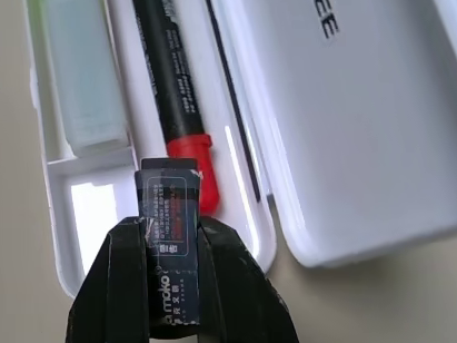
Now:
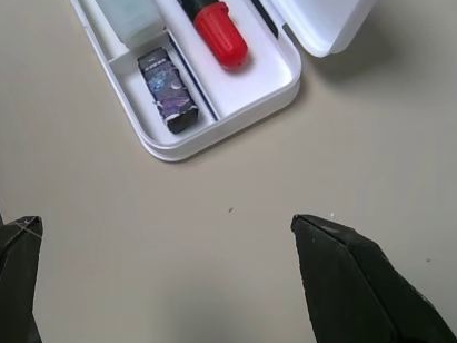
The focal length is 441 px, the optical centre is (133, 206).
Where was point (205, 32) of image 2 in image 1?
hidden
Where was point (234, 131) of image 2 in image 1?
hidden
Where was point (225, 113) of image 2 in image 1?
hidden
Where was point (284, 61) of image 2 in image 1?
[257, 234]
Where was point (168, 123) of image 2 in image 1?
hidden
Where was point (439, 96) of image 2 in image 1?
[417, 337]
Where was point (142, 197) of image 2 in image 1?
out of view
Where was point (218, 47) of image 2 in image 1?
hidden
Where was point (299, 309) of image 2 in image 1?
out of view
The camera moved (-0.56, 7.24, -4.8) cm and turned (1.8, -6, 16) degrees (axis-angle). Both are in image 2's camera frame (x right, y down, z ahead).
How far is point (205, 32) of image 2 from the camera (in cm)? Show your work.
Same point in image 1: hidden, so can't triangulate
Depth by eye ~ 22.5 cm
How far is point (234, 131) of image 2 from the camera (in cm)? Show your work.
Same point in image 1: hidden, so can't triangulate
Depth by eye ~ 22.1 cm
